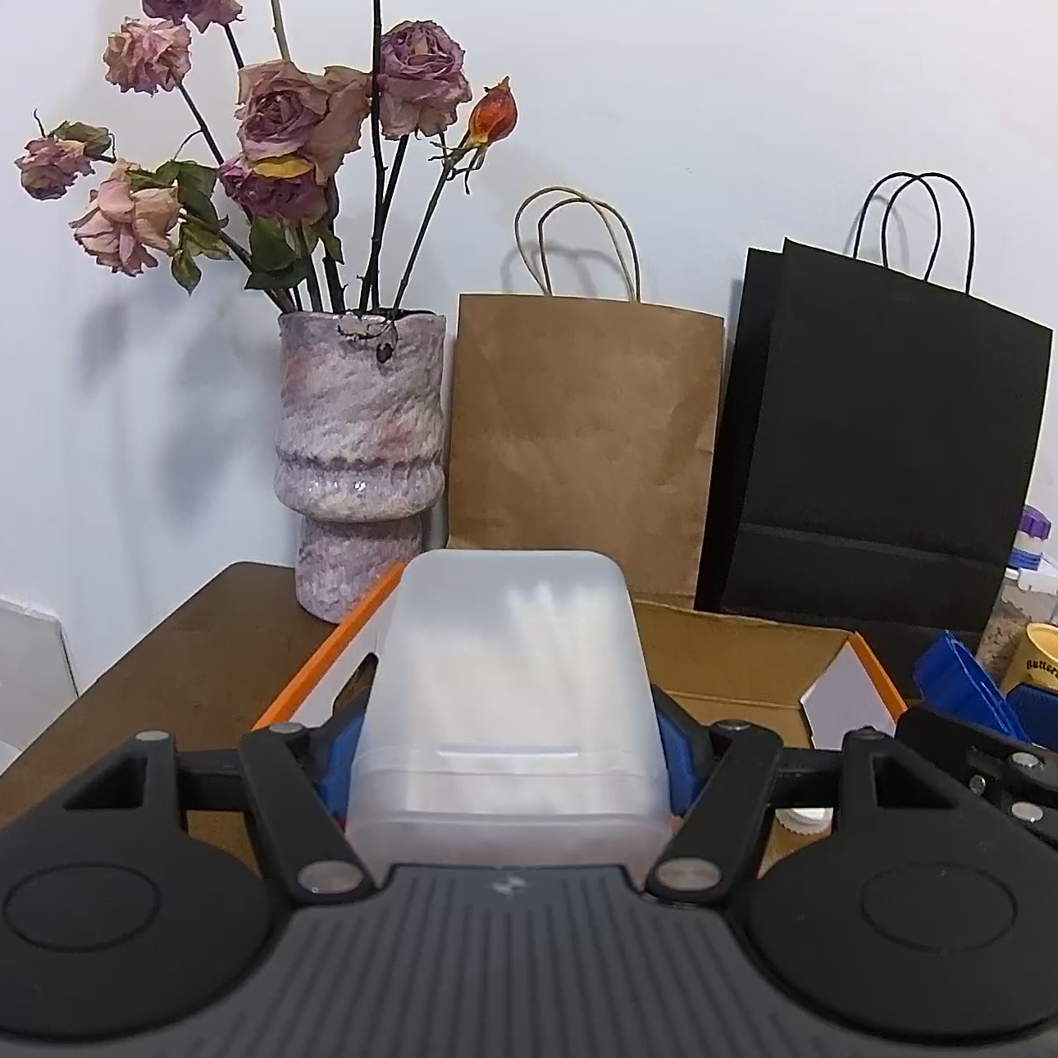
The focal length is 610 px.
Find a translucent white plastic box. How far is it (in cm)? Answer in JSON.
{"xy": [508, 742], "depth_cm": 11.1}
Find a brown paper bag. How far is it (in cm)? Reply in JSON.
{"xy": [581, 405], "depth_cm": 45.1}
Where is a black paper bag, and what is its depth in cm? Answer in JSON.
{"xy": [877, 435], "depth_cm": 38.0}
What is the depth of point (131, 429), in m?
0.570
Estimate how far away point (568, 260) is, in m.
0.468
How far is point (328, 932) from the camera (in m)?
0.049
